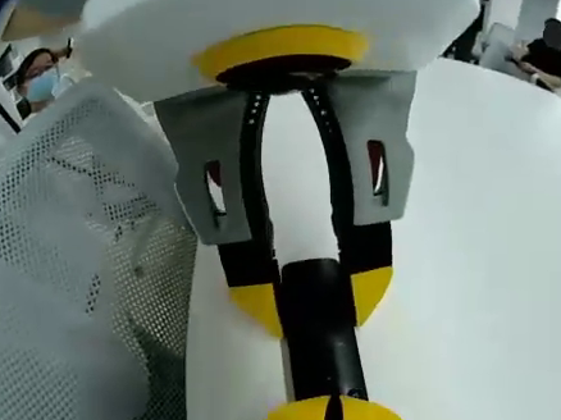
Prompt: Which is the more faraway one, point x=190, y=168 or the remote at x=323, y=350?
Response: remote at x=323, y=350

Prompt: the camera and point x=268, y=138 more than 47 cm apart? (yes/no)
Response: no

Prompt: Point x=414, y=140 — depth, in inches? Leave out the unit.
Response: 10.7

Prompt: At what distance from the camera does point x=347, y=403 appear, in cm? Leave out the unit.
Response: 8.3

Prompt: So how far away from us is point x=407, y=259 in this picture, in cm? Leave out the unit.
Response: 17.3

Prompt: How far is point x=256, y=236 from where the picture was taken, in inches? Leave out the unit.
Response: 4.7

